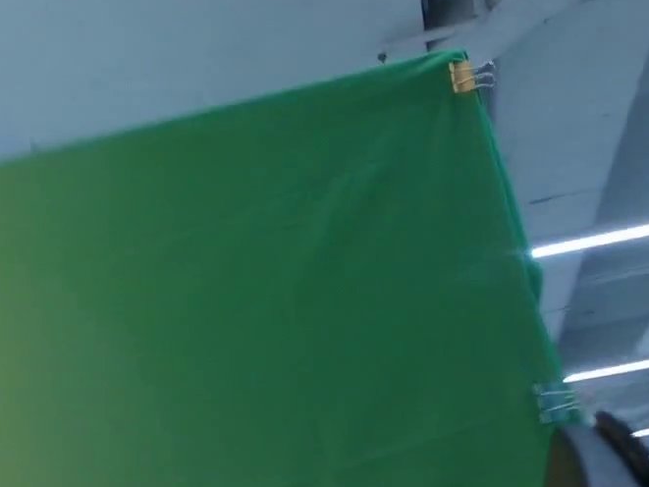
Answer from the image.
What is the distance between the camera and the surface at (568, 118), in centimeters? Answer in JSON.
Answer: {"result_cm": 205.5}
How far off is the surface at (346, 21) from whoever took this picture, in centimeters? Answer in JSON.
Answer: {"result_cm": 162.8}
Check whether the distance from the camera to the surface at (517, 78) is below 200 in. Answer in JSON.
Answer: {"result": true}
